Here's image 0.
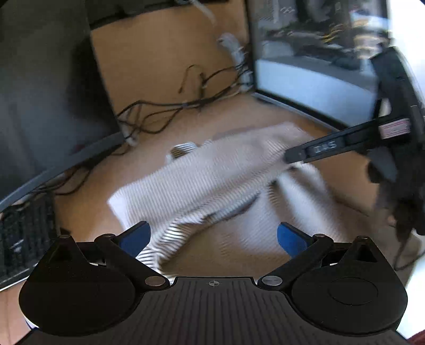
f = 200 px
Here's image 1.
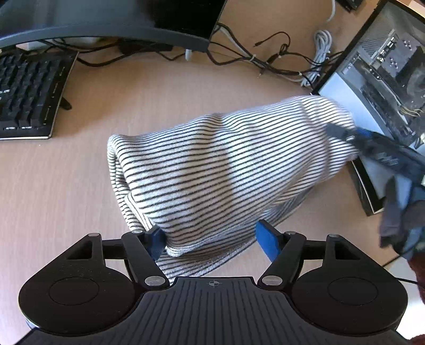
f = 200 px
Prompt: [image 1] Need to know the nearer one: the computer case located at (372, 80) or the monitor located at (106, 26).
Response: the monitor

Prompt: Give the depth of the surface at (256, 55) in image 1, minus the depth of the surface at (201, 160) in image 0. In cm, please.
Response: 16.4 centimetres

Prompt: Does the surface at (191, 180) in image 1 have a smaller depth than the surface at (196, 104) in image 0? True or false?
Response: true

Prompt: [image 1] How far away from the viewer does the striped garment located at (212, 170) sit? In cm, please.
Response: approx. 14.2 centimetres

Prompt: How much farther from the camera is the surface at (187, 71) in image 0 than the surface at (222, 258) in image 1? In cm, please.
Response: 30.1 centimetres

